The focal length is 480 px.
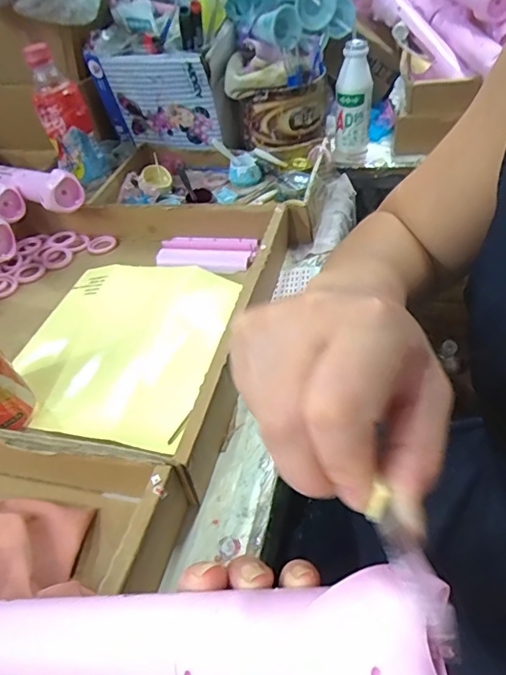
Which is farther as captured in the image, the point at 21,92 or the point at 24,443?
the point at 21,92

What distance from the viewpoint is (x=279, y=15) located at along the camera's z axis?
63.1cm

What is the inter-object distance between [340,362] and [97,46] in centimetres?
72.2

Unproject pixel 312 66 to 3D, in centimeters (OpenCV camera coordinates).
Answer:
(8.1, -37.0, 65.8)

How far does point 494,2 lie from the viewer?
624 mm

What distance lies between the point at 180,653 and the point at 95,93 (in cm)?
71.9

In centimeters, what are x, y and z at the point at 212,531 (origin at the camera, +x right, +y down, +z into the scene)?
(-2.8, 13.6, 33.9)

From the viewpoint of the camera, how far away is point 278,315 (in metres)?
0.175

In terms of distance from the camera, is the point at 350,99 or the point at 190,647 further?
the point at 350,99

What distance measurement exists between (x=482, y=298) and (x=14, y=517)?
0.340m

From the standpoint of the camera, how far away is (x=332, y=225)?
0.611 m

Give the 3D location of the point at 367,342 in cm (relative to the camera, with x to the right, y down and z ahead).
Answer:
(3.6, 0.1, 15.0)

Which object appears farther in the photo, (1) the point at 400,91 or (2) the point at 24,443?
(1) the point at 400,91

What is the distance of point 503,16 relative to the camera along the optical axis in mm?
632

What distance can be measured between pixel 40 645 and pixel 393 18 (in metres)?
0.909

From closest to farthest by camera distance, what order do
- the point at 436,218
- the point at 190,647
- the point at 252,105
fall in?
1. the point at 190,647
2. the point at 436,218
3. the point at 252,105

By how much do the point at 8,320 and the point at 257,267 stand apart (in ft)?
0.947

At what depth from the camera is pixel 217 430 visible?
384 millimetres

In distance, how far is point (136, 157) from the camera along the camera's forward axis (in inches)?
28.65

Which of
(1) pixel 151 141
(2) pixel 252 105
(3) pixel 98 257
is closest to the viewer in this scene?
(3) pixel 98 257

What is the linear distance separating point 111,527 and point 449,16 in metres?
0.841

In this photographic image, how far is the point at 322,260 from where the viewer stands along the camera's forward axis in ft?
1.833

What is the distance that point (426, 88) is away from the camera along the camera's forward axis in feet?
2.169
